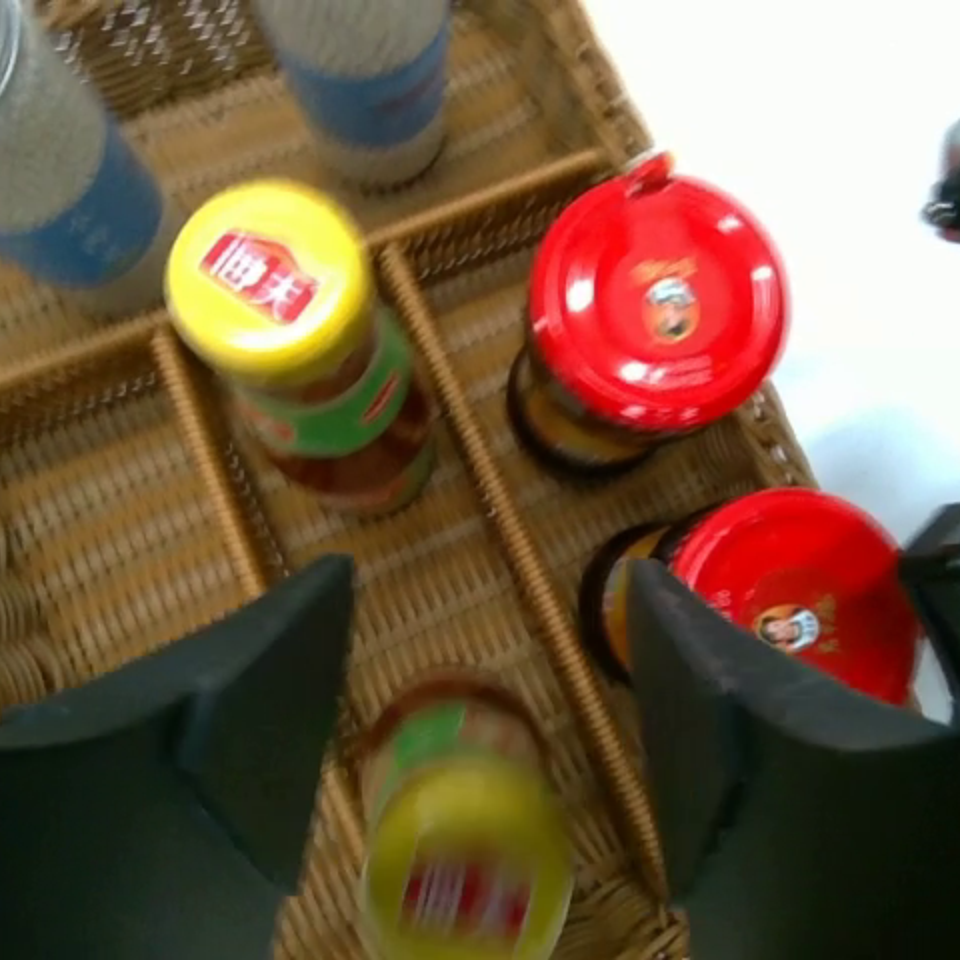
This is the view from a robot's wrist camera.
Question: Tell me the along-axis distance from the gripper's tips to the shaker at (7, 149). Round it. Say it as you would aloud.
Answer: Four inches

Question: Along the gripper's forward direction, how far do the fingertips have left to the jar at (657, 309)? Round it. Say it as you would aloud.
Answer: Three inches

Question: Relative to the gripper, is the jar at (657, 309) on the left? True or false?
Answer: False

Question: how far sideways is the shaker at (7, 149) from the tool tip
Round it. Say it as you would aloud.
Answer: Left by five inches

